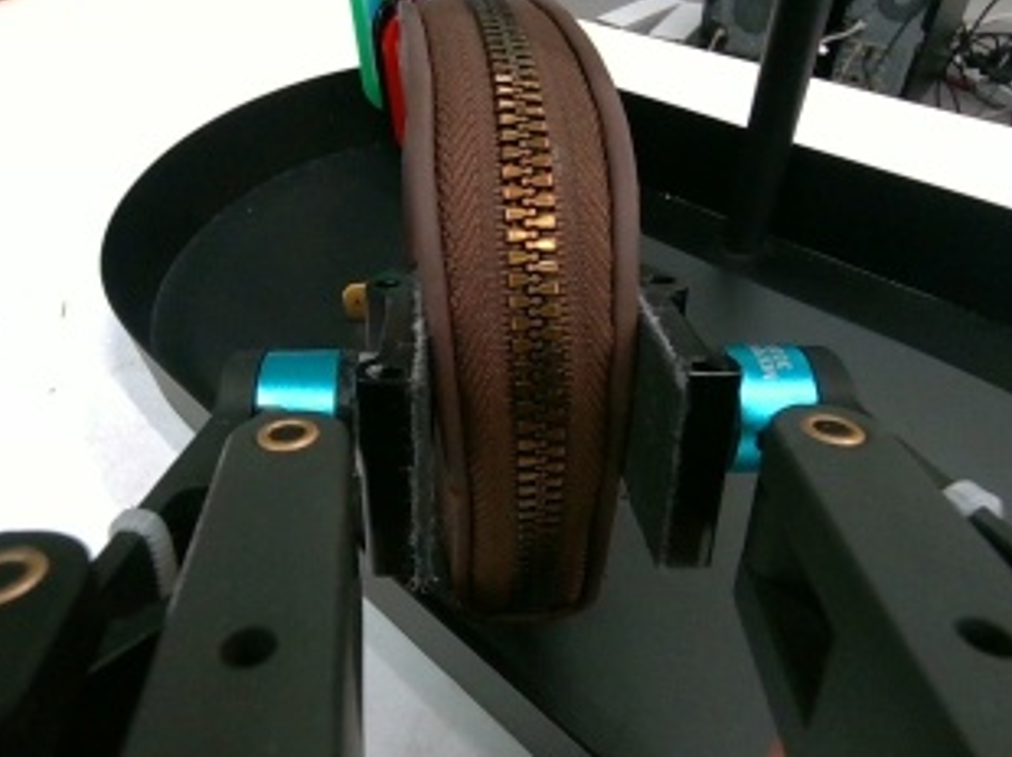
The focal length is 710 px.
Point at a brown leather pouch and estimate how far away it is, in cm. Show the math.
Position in the image: (517, 141)
Edges: (424, 305), (633, 301)
Size in pixels = √((633 − 424)² + (305 − 301)²) = 209 px
True size ≈ 2.8 cm
Distance = focal length × true size / size in pixels = 710 × 2.8 / 209 = 9.5 cm
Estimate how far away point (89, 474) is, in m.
0.17
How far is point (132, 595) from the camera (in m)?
0.07
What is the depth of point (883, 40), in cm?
132.5
